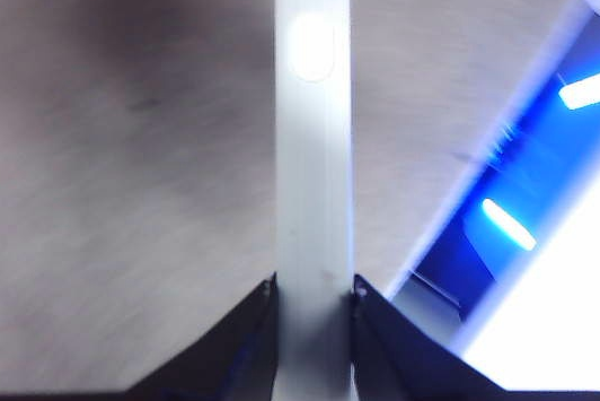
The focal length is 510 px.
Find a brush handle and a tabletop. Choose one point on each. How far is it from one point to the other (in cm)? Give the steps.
Brush handle: pixel (311, 144), depth ~ 11.4 cm
Tabletop: pixel (93, 144), depth ~ 25.9 cm
Difference across the image ~ 11.2 cm
Depth difference = 25.9 - 11.4 = 14.5 cm
Distance = sqrt(difference across the image**2 + depth difference**2) = sqrt(11.2**2 + 14.5**2) = 18.3 cm
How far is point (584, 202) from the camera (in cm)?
24.9
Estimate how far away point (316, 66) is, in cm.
11.3
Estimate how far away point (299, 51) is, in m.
0.113
